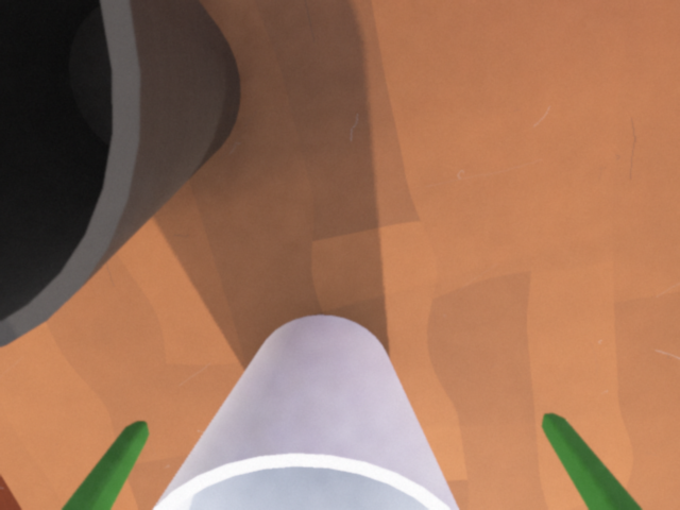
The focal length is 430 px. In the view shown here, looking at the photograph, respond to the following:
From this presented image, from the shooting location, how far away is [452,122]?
14.5 centimetres

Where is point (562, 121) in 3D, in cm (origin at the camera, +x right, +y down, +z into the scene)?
(7.5, -4.5, 14.5)

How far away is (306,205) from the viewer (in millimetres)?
155

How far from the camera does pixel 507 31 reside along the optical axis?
136 millimetres

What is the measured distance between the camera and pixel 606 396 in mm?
181

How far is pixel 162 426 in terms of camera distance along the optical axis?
188mm

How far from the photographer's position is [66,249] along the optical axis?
84 mm

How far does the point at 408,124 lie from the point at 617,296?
0.105 metres

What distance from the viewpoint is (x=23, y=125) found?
11.9 cm

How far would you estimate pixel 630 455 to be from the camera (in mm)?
191

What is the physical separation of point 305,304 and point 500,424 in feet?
0.330

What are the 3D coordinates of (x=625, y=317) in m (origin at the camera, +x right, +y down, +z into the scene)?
(0.112, 0.024, 0.169)

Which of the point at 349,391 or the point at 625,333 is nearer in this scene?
the point at 349,391

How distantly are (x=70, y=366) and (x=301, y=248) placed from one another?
11.0 centimetres

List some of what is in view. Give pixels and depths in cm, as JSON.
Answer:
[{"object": "cup", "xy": [313, 420], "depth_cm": 9.8}]

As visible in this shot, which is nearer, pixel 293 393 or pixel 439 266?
pixel 293 393

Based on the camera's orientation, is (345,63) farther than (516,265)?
No

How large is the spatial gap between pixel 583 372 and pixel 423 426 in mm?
70
